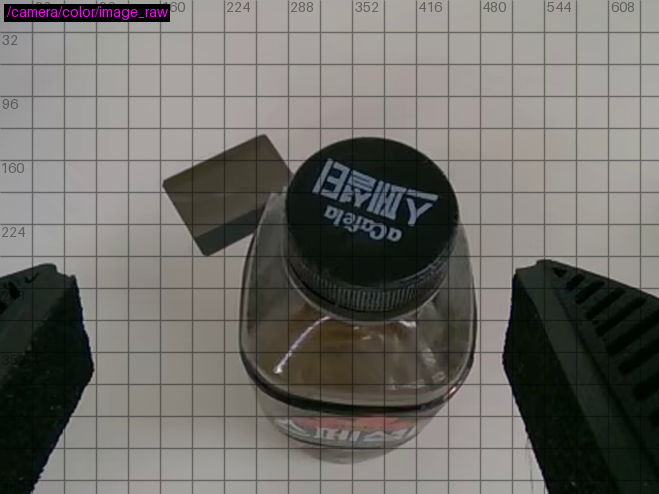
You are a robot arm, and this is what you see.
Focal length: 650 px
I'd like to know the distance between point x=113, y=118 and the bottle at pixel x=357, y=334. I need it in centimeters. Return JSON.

{"result_cm": 26.1}

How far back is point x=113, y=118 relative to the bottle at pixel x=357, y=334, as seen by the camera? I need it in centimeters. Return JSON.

{"result_cm": 20.9}

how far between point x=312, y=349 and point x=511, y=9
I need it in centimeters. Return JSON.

{"result_cm": 32.6}

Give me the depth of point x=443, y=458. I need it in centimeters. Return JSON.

{"result_cm": 28.2}

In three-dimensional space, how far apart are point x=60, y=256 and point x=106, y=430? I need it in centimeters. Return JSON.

{"result_cm": 9.0}

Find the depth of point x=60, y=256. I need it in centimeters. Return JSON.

{"result_cm": 32.0}

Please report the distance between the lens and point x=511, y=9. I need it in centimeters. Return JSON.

{"result_cm": 40.1}

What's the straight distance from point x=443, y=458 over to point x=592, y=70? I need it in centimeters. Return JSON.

{"result_cm": 24.7}

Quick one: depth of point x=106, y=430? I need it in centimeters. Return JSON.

{"result_cm": 28.4}

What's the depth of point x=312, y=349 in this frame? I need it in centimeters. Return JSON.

{"result_cm": 15.5}

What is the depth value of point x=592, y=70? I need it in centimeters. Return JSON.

{"result_cm": 38.1}

